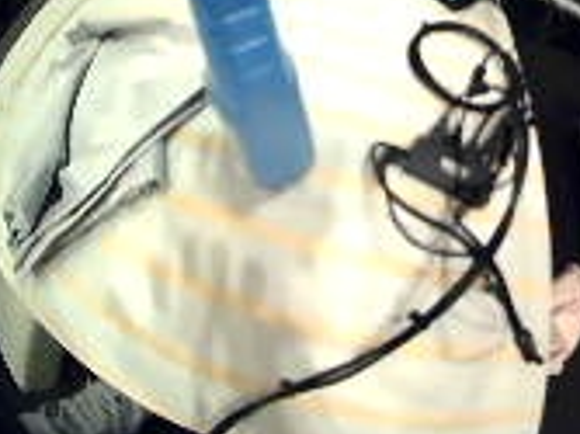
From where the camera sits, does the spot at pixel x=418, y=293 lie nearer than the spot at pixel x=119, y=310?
yes
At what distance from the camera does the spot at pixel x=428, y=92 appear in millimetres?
about 242 mm
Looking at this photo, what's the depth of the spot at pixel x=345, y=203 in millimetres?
about 231 mm
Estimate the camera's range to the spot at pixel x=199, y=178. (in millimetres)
about 255 mm
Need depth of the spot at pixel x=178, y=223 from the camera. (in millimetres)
about 248 mm
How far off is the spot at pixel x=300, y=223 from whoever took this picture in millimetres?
about 231 mm
